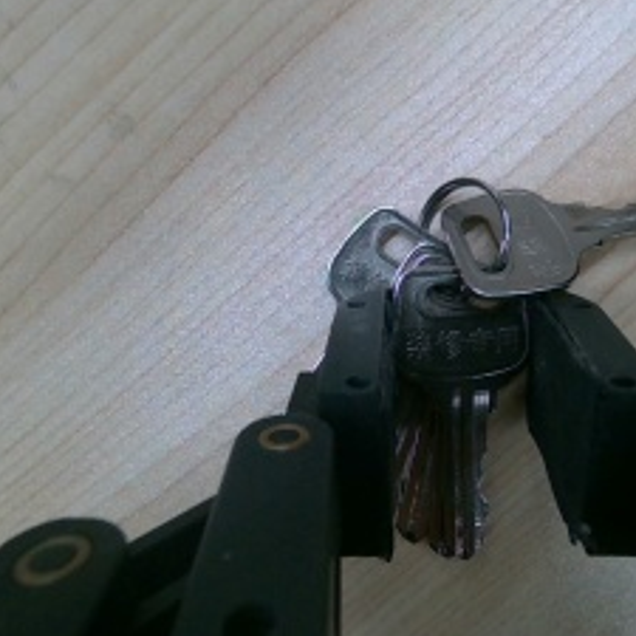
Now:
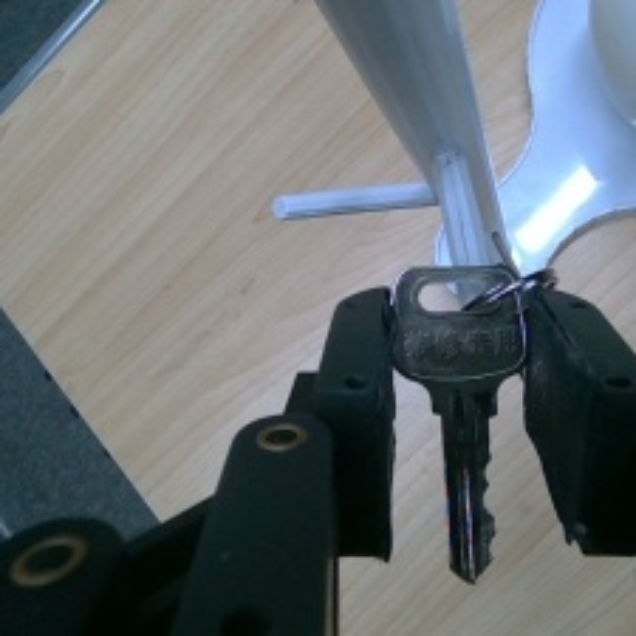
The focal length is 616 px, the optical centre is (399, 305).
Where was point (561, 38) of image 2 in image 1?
out of view
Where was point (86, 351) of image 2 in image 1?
out of view
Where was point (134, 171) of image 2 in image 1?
out of view
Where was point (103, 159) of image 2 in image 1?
out of view
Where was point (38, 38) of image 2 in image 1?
out of view
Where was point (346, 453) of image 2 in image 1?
on the gripper
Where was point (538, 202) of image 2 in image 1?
out of view
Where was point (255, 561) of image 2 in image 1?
on the gripper
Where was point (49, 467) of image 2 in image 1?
out of view
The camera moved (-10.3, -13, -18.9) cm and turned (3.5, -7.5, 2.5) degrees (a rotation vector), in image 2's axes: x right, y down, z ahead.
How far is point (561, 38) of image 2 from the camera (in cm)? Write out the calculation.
Same point in image 1: out of view, so can't triangulate
Depth ≈ 31.7 cm
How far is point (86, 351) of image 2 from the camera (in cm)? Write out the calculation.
Same point in image 1: out of view, so can't triangulate
Depth ≈ 37.4 cm
